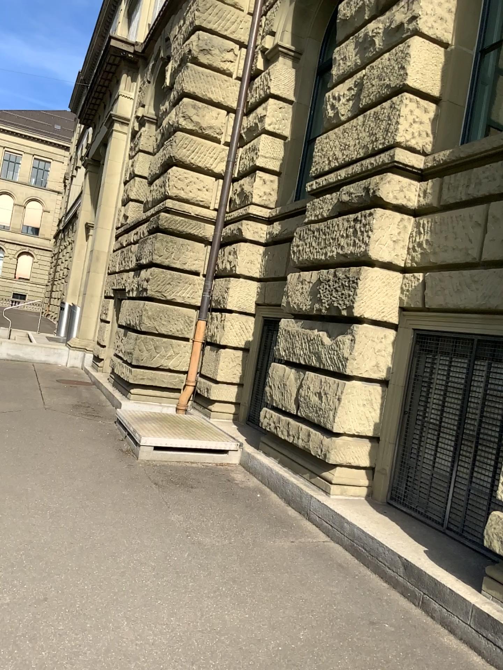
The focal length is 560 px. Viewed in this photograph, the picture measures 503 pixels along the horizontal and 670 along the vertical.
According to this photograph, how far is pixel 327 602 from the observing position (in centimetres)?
335

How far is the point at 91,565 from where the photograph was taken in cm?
329

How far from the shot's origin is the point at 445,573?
3574 mm

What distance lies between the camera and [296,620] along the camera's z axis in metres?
3.07

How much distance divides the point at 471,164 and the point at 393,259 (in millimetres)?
985

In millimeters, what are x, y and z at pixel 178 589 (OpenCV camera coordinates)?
(-413, 1492, 3184)

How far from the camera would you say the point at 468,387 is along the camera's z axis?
14.1ft

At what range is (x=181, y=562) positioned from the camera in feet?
11.5

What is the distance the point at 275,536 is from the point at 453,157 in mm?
3286

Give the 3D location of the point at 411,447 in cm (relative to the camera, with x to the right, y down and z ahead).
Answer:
(141, 105, 488)

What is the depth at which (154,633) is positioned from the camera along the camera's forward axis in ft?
8.96

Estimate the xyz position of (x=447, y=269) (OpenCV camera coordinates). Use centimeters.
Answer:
(156, -46, 441)

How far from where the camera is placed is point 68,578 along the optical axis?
310 cm

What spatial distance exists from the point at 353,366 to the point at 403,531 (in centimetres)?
140

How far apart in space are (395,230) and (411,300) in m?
0.67

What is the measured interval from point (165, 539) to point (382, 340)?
8.09 feet

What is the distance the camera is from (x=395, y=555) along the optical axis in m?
3.73
